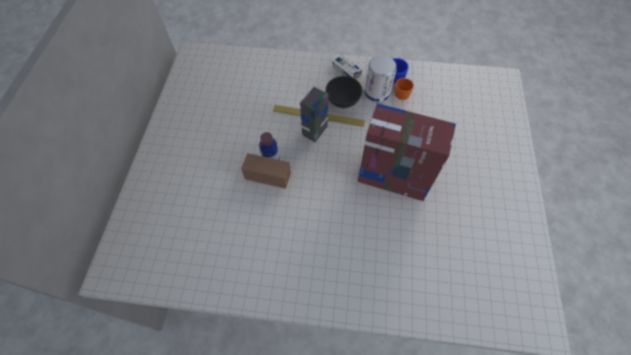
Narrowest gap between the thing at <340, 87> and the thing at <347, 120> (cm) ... 2.2
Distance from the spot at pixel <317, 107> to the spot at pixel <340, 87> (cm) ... 21.8
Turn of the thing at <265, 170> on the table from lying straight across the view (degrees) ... 14
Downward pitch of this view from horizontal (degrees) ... 61
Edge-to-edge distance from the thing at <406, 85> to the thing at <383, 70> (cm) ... 1.0
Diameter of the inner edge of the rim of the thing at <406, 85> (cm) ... 4.6
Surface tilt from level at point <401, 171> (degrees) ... 90
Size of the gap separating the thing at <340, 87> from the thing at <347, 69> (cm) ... 2.0
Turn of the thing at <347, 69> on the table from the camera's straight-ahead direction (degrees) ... 40
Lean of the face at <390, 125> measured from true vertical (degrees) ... 90
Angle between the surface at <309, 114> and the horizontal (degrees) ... 90
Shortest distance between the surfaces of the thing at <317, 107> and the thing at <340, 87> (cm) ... 5.4
